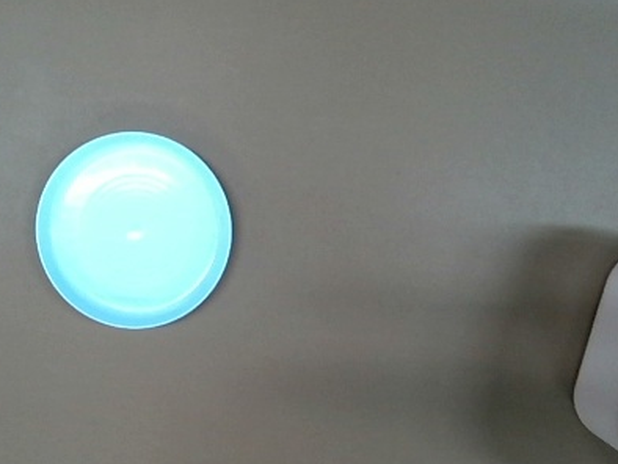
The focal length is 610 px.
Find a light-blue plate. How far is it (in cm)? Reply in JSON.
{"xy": [135, 213], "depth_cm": 58.7}
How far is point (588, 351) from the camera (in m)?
0.589
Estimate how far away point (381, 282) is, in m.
0.600
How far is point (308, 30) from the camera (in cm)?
57.0
